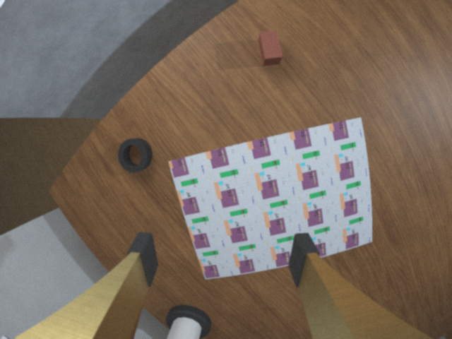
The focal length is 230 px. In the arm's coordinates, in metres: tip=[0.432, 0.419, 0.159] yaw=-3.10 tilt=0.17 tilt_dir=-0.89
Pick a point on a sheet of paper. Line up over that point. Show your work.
Sheet of paper: pixel (276, 198)
Where the gripper would land: (240, 169)
Error right in the image ≈ 0.053 m
Error up in the image ≈ -0.040 m
Image right, in the arm's axes = (cos(yaw), sin(yaw)) = (cos(-3.10), sin(-3.10)) = (-0.999, -0.042)
Image up, in the arm's axes = (-sin(yaw), cos(yaw)) = (0.042, -0.999)
Move = error right × image right + error up × image up = 0.053 × (-0.999, -0.042) + (-0.040) × (0.042, -0.999) = (-0.055, 0.038) m
Target = tip + move = (0.432, 0.419) + (-0.055, 0.038) = (0.377, 0.457) m
Distance to move = √((-0.055)² + 0.038²) = 0.067 m
Lined up to begin with (within 0.02 m)? 0.067 ≥ 0.02, so no
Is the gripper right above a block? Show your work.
Block: pixel (270, 48)
Where the gripper would land: (240, 169)
Error right in the image ≈ 0.038 m
Error up in the image ≈ 0.164 m
Image right, in the arm's axes = (cos(yaw), sin(yaw)) = (cos(-3.10), sin(-3.10)) = (-0.999, -0.042)
Image up, in the arm's axes = (-sin(yaw), cos(yaw)) = (0.042, -0.999)
Move = error right × image right + error up × image up = 0.038 × (-0.999, -0.042) + 0.164 × (0.042, -0.999) = (-0.031, -0.165) m
Target = tip + move = (0.432, 0.419) + (-0.031, -0.165) = (0.401, 0.254) m
Distance to move = √((-0.031)² + (-0.165)²) = 0.168 m
Lined up (within 0.02 m)? 0.168 ≥ 0.02, so no
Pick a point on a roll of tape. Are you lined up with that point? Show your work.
Roll of tape: pixel (126, 157)
Where the gripper would land: (240, 169)
Error right in the image ≈ -0.173 m
Error up in the image ≈ 0.016 m
Image right, in the arm's axes = (cos(yaw), sin(yaw)) = (cos(-3.10), sin(-3.10)) = (-0.999, -0.042)
Image up, in the arm's axes = (-sin(yaw), cos(yaw)) = (0.042, -0.999)
Move = error right × image right + error up × image up = -0.173 × (-0.999, -0.042) + 0.016 × (0.042, -0.999) = (0.173, -0.009) m
Target = tip + move = (0.432, 0.419) + (0.173, -0.009) = (0.605, 0.410) m
Distance to move = √(0.173² + (-0.009)²) = 0.173 m
Lined up (within 0.02 m)? 0.173 ≥ 0.02, so no
